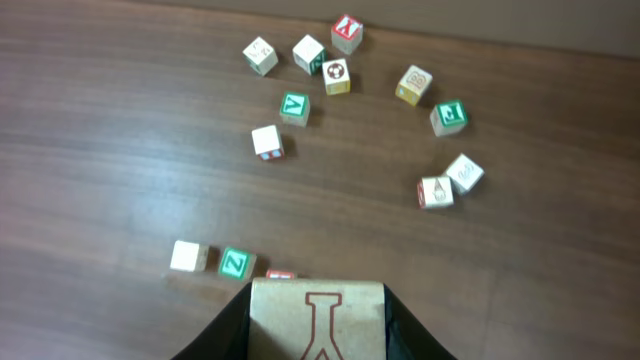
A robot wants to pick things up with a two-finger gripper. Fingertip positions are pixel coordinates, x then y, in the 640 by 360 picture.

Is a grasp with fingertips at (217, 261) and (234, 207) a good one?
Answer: No

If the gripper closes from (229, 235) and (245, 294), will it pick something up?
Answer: Yes

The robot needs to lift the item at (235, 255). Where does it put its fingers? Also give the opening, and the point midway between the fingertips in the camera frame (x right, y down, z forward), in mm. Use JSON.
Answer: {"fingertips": [[220, 257], [262, 269]], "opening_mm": 53, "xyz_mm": [-88, 98, 378]}

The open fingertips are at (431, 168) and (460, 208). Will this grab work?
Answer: Yes

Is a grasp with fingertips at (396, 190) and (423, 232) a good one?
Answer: No

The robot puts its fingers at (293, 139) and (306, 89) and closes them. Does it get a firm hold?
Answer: Yes

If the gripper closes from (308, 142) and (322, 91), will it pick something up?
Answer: No

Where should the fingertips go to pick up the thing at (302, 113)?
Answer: [[277, 109], [316, 116]]

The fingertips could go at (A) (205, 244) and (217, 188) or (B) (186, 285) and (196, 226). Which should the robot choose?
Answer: B

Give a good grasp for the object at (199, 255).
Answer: [[186, 278], [198, 233]]

